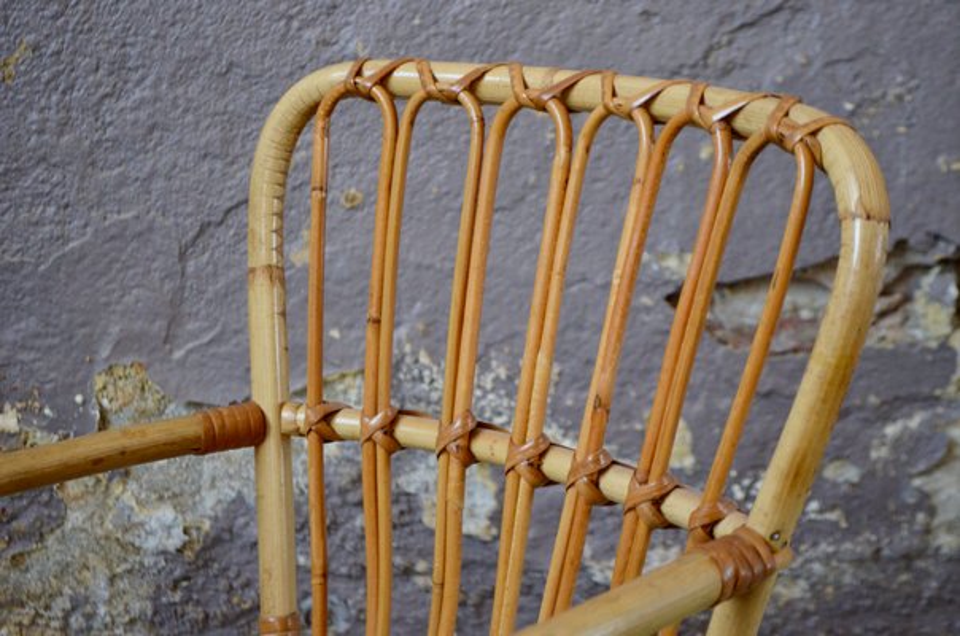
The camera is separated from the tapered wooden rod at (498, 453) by 1.56 m.
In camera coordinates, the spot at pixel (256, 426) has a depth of 1.65 m.
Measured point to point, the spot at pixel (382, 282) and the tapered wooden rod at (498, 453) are 0.18 m apart.
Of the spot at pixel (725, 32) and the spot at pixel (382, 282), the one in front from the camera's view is the spot at pixel (382, 282).
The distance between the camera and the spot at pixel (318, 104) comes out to 1.66 m.
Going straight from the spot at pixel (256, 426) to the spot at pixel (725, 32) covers 0.77 m.
